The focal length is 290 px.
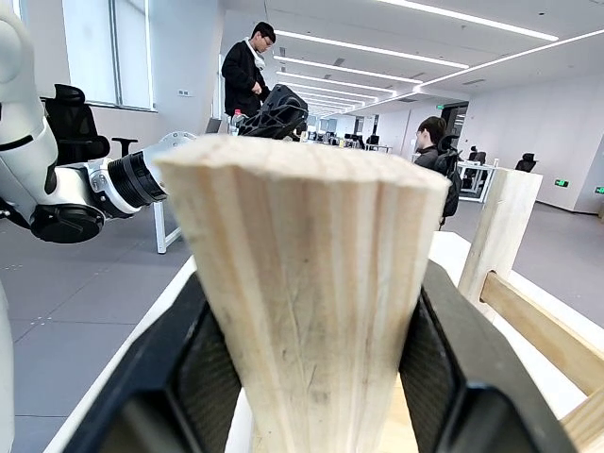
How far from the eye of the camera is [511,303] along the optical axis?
0.728ft

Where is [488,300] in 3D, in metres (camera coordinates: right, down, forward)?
(0.147, 0.051, 0.243)

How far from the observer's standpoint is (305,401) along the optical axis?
0.248 ft

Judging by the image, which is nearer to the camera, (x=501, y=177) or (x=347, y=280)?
(x=347, y=280)

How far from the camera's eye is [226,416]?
70mm

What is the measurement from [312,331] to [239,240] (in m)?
0.026

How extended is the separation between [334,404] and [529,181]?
23.2cm

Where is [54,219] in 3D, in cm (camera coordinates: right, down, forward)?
(-27.0, -2.1, 29.8)

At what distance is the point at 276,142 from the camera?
0.067m

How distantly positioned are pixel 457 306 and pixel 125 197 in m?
0.385

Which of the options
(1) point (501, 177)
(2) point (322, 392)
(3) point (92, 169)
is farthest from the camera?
(3) point (92, 169)

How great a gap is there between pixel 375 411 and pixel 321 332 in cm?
3.7

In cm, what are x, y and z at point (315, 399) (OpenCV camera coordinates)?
(0.0, 4.2, 7.5)

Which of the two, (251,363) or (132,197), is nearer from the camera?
(251,363)

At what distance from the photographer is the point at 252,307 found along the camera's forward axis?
0.197 feet

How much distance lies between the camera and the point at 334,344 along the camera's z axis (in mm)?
65

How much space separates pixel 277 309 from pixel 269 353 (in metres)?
0.014

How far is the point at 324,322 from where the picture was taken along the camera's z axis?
6.2 centimetres

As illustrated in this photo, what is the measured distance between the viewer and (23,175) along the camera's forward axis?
0.267 m

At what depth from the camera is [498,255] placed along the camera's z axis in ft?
0.782

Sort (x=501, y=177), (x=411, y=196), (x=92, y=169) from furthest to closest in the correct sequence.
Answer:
(x=92, y=169)
(x=501, y=177)
(x=411, y=196)

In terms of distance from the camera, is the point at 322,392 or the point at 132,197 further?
the point at 132,197
